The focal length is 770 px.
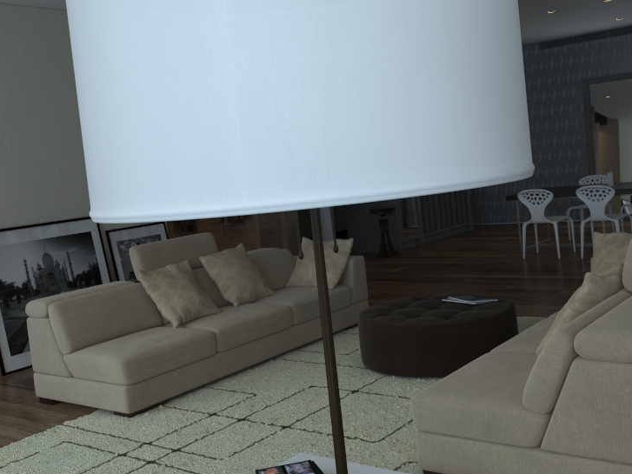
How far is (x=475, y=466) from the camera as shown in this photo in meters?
3.19

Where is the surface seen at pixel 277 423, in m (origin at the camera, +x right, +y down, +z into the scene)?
(-0.21, 1.01, 4.26)

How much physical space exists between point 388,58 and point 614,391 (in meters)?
2.26

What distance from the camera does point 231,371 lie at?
17.3 feet

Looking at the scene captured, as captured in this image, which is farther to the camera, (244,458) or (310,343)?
(310,343)

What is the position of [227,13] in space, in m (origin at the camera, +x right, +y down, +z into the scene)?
(-0.10, -0.26, 0.89)

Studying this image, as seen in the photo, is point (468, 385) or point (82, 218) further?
point (82, 218)

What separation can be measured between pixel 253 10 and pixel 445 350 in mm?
4031

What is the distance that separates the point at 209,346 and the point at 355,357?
1.06 metres

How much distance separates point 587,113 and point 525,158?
1204 cm

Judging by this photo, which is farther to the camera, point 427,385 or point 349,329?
point 349,329

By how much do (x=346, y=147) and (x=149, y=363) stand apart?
4039mm

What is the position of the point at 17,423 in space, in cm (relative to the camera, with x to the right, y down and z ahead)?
(-184, 115, 483)

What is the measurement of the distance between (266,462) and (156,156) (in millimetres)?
2988

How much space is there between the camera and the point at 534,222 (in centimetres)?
915

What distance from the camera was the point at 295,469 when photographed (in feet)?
9.74

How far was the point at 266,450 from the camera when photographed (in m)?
3.88

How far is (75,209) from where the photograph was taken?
6871 mm

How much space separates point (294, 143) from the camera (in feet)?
2.96

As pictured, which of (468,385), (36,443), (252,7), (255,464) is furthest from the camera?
(36,443)

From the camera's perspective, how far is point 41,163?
6.61m

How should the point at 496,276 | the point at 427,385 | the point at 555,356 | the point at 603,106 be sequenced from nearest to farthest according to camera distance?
the point at 555,356 → the point at 427,385 → the point at 496,276 → the point at 603,106

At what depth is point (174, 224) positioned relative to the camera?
10295 millimetres
